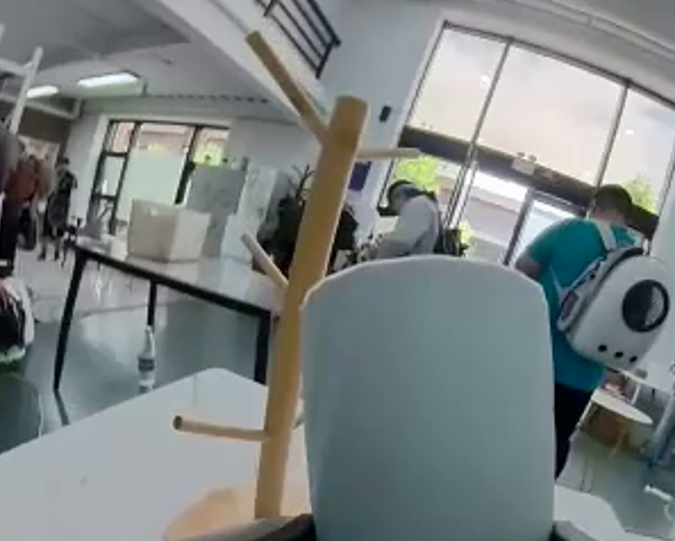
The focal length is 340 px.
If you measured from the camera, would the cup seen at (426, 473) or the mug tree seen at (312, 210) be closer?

Looks like the cup.

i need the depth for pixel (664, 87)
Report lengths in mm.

Roughly 2980 millimeters from the viewpoint.

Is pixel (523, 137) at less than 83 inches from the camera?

No

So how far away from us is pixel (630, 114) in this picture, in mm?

3306 millimeters or so.

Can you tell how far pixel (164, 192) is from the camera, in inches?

The camera is 190.1 inches from pixel (164, 192).

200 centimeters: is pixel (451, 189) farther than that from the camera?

Yes

